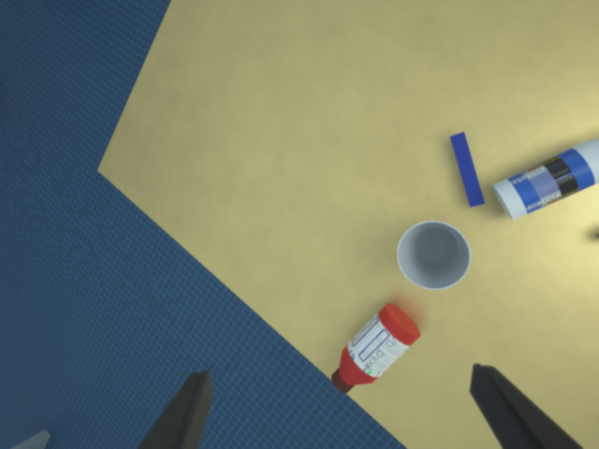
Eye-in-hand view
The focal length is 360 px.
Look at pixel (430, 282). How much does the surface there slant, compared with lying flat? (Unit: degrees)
about 84 deg
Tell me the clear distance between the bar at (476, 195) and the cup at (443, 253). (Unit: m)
about 0.034m
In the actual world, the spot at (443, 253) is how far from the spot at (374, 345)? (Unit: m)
about 0.142m
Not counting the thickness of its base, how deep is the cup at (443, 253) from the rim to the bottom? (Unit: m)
about 0.084m
